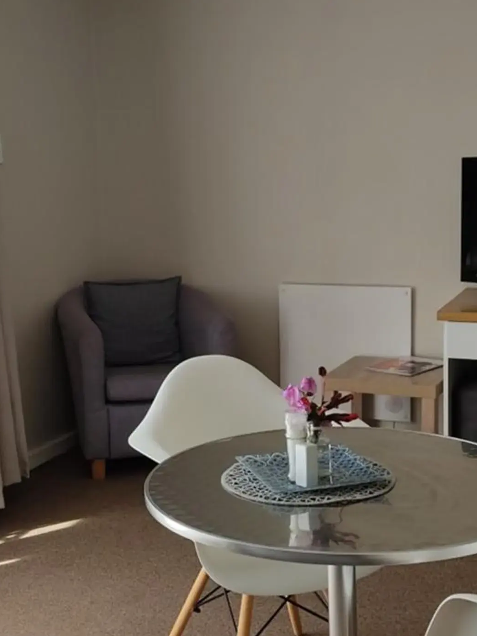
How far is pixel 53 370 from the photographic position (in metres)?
4.97

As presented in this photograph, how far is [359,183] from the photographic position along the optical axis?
485cm

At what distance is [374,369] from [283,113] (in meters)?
1.29

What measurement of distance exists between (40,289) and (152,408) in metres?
2.15

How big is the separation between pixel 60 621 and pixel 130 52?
2.95 meters

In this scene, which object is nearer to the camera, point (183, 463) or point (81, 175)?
point (183, 463)

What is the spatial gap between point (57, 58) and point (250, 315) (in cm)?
151

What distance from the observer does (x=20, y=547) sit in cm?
387

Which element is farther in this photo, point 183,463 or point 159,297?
point 159,297

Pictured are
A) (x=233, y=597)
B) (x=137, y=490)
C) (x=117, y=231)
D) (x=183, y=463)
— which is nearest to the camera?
(x=183, y=463)

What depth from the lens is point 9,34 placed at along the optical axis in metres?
4.55

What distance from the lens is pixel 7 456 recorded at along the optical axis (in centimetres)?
414

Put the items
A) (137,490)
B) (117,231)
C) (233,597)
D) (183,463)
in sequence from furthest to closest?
(117,231) > (137,490) > (233,597) > (183,463)

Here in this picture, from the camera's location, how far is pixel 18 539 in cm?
395

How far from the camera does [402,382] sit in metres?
4.31

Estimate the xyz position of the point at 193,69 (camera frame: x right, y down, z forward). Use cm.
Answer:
(-22, -118, 509)

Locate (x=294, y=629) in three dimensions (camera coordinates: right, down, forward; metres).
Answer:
(0.16, 0.92, 3.19)

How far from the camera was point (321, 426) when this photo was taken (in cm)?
263

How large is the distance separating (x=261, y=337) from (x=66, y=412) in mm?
1002

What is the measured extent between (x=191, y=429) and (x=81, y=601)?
849 mm

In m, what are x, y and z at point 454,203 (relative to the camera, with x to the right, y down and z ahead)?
(0.92, -0.49, 4.68)

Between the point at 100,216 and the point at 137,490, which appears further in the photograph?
the point at 100,216

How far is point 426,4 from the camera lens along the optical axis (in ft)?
15.2
